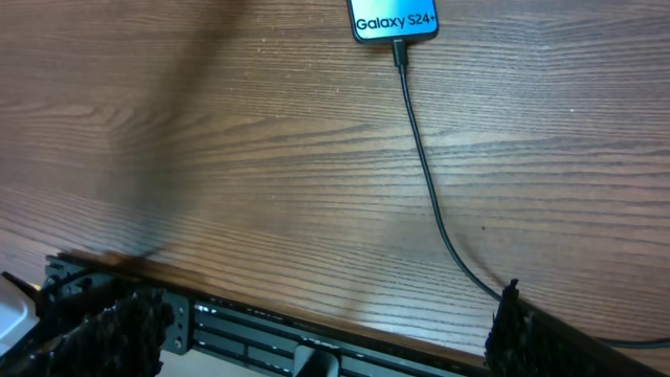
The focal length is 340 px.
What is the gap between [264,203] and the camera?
0.360m

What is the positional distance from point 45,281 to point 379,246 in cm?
47.7

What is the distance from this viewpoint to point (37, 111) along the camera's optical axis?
0.472 m

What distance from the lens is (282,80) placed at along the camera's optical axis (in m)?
0.346

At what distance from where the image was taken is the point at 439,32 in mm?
294

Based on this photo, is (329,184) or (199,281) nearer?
(329,184)

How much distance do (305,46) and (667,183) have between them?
0.318 meters

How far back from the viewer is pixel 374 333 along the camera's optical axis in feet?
1.076

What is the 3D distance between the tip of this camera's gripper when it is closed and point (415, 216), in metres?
0.228

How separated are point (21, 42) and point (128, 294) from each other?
39.6 centimetres

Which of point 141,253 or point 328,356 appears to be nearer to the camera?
point 328,356

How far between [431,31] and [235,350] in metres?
0.366

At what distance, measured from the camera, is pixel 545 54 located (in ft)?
0.883

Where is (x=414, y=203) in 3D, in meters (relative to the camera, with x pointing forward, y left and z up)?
(0.309, -0.075, -0.015)

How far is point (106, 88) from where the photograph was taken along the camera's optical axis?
42.7 cm

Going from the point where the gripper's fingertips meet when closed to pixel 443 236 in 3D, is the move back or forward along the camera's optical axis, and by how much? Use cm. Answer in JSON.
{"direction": "forward", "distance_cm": 20.6}

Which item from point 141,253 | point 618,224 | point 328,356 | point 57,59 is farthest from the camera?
point 57,59

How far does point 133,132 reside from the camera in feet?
1.363

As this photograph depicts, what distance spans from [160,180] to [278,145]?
0.538 feet

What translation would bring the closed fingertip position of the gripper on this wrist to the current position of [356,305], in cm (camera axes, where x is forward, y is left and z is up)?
(23.7, -2.4, -8.1)

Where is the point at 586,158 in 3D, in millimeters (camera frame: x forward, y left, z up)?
(264, -200, 22)

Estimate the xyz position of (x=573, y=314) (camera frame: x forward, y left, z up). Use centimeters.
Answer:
(27.3, -19.6, -10.4)

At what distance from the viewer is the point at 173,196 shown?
0.400 m

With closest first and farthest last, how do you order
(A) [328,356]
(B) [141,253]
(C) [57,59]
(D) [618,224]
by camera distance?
(D) [618,224] < (A) [328,356] < (B) [141,253] < (C) [57,59]

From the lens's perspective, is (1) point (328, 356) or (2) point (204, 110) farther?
(2) point (204, 110)

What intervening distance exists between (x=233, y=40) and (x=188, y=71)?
6.7cm

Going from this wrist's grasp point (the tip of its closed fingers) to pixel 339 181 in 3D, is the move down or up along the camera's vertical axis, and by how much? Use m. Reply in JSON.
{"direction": "up", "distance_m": 0.040}
